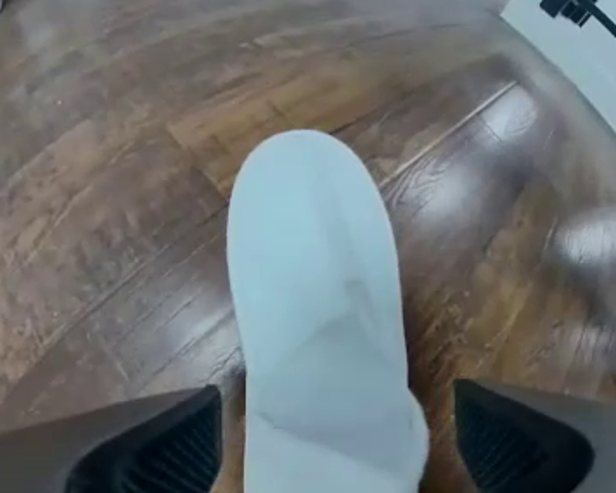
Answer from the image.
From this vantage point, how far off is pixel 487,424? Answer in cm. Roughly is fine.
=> About 6 cm.
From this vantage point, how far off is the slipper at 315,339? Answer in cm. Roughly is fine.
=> About 12 cm.
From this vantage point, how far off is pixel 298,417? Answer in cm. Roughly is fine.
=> About 11 cm.
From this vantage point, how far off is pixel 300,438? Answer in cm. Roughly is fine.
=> About 11 cm.
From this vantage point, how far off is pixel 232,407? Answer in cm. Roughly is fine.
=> About 13 cm.
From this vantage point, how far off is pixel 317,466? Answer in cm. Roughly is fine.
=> About 11 cm.
